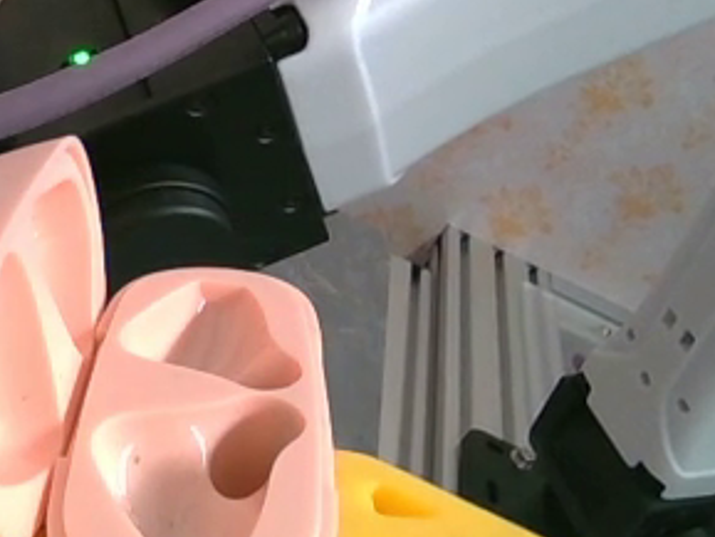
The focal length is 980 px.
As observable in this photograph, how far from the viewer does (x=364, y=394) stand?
0.597 m

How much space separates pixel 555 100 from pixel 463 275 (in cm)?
14.3

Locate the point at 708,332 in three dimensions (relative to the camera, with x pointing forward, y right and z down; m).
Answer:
(0.386, 0.125, 0.022)

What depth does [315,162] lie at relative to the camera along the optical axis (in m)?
0.207

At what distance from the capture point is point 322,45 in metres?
0.189

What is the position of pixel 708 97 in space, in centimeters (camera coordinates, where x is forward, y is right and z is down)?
(71.6, 24.0, -12.0)

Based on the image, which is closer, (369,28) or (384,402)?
(369,28)

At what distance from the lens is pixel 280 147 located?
0.655ft

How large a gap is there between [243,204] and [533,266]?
2.025 feet

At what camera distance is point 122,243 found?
183 mm

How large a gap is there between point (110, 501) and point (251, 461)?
0.016 metres

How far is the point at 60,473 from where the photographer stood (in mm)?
69

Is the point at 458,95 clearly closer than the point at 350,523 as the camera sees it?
No

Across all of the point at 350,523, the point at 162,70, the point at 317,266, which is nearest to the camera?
the point at 350,523

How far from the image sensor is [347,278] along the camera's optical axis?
2.202 ft

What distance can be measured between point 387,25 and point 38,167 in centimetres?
13.0

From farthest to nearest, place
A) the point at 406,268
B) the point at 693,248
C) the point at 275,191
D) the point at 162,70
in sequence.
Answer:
the point at 406,268 → the point at 693,248 → the point at 275,191 → the point at 162,70

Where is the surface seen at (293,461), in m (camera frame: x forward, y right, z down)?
(0.074, -0.005, 0.014)

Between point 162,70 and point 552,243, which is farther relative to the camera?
point 552,243

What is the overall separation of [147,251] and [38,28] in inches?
2.35

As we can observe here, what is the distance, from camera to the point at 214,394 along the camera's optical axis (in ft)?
0.257

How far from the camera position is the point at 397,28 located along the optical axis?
19.6 cm

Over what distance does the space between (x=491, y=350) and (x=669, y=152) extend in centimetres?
19.7
